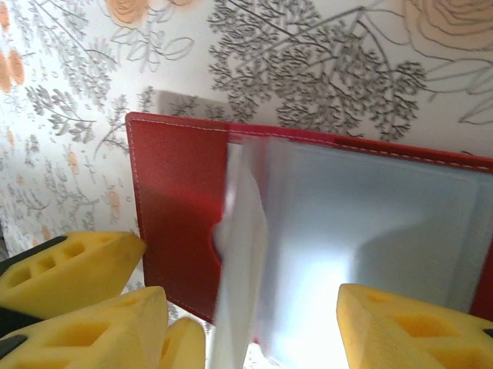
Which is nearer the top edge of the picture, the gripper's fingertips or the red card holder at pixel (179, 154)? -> The red card holder at pixel (179, 154) is closer to the top edge than the gripper's fingertips.
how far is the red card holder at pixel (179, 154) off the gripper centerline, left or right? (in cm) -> Taken left-right from the claw, the red card holder at pixel (179, 154) is located 3.2cm left.
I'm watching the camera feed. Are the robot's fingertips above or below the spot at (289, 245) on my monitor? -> The robot's fingertips appear below the spot at (289, 245) in the image.
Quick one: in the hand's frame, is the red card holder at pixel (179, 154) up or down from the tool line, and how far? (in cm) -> The up/down move of the end effector in its own frame that lines it up with the red card holder at pixel (179, 154) is 2.7cm up.
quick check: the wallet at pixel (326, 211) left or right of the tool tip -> Compared with the jaws, the wallet at pixel (326, 211) is off to the right.
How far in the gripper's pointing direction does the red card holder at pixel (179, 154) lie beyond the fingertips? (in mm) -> Measured along the approach axis, the fingertips are short of the red card holder at pixel (179, 154) by 58mm.
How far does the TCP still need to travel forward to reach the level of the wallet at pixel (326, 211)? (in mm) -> The along-axis distance from the fingertips to the wallet at pixel (326, 211) works out to 20mm.
